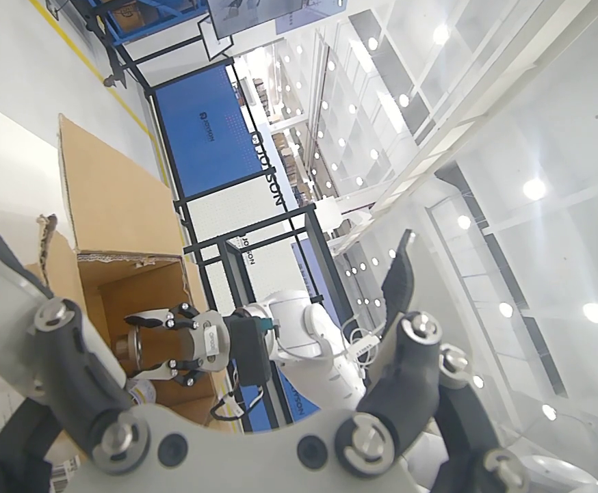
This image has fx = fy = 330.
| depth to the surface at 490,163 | 5.12 m |
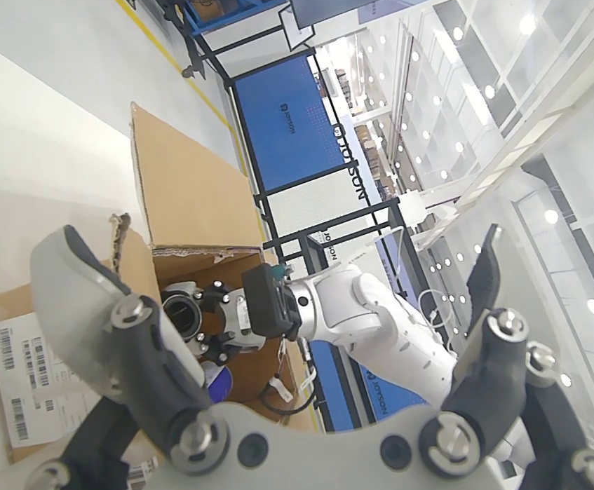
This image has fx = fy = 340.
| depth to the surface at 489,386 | 0.07 m |
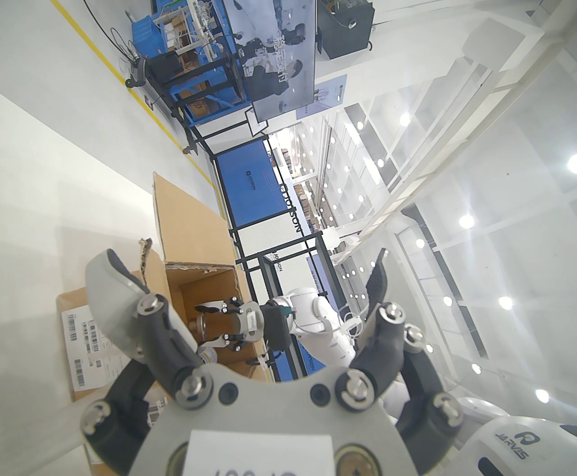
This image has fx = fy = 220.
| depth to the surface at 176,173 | 2.33 m |
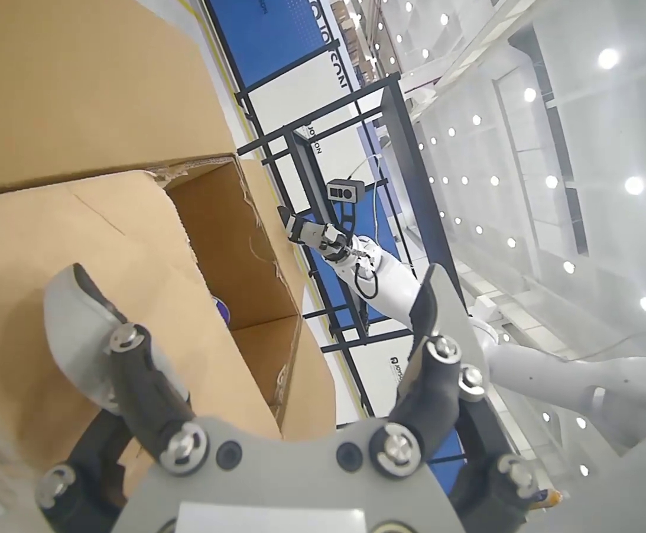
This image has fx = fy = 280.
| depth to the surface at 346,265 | 0.57 m |
